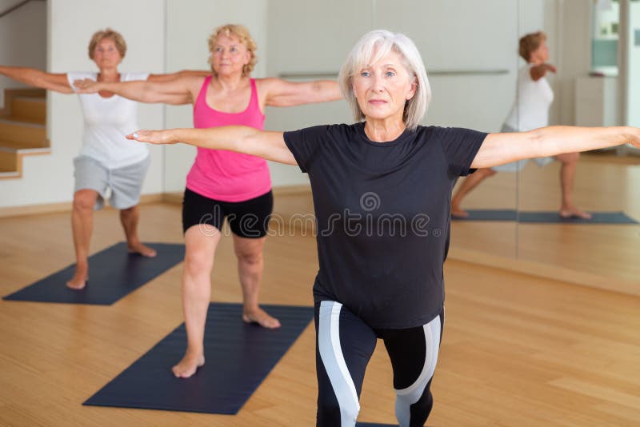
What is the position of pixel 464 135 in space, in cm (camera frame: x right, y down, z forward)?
(35, -19, 216)

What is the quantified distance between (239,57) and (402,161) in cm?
152

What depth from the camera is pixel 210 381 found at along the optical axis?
10.9 ft

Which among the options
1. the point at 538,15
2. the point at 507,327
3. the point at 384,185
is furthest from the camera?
the point at 538,15

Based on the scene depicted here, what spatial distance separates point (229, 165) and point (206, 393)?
0.88 m

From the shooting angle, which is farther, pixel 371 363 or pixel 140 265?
pixel 140 265

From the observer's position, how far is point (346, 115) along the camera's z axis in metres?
6.13

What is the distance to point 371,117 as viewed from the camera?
2.17m

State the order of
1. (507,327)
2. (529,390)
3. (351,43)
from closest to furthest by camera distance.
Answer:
1. (529,390)
2. (507,327)
3. (351,43)

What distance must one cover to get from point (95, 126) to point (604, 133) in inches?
133

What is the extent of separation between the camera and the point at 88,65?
709 centimetres

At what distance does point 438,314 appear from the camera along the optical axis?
229cm

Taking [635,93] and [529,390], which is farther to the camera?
[635,93]

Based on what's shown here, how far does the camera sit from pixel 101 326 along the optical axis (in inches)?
159

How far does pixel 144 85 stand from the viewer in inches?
143

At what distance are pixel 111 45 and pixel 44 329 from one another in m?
1.64

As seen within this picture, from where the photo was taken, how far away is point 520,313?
4316 mm

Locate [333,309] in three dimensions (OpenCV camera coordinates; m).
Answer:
(0.03, 0.24, 2.19)

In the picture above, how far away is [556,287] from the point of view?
15.9ft

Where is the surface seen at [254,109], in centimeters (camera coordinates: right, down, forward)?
(-26, -41, 346)

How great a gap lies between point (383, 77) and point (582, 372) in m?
1.87

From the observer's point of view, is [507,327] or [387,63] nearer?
[387,63]

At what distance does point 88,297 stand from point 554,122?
8.78ft
